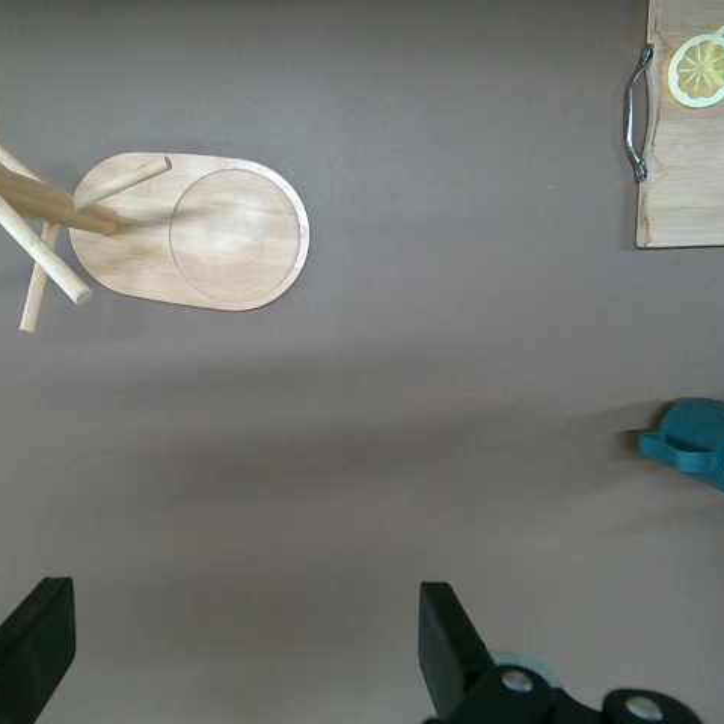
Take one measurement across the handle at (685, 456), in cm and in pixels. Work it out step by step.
Physical size ~ 6.9 cm
Edges: (640, 440), (712, 467)
Apparent size = sqrt((712 - 640)**2 + (467 - 440)**2) = 77 px
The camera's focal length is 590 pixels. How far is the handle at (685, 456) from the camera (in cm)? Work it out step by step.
Depth = focal length * physical size / apparent size = 590 * 6.9 / 77 = 52.9 cm
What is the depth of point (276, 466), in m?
0.580
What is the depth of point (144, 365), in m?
0.560
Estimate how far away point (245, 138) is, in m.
0.528
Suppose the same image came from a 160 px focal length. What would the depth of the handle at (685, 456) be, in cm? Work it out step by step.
Depth = focal length * physical size / apparent size = 160 * 6.9 / 77 = 14.3 cm
